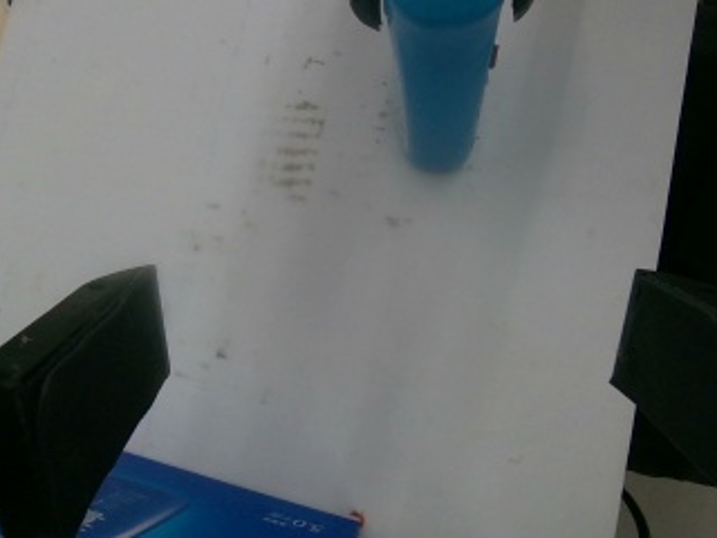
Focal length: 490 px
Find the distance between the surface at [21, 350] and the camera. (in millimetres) 63 mm
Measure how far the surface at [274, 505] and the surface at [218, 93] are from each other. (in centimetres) 28.3 cm
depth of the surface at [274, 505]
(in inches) 11.6 in
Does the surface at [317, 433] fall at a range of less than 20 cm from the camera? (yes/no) no
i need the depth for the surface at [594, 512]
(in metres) 0.285 m
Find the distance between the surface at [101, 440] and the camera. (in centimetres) 7.2 cm
